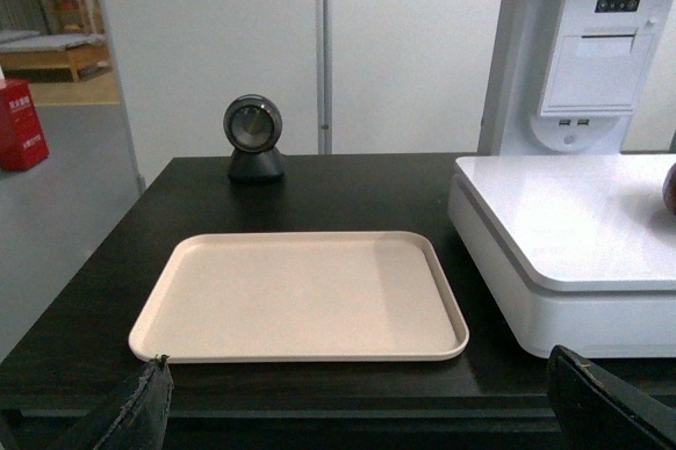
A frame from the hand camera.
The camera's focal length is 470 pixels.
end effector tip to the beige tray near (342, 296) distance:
37.8 centimetres.
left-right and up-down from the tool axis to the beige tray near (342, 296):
2.2 centimetres right and 20.9 centimetres down.
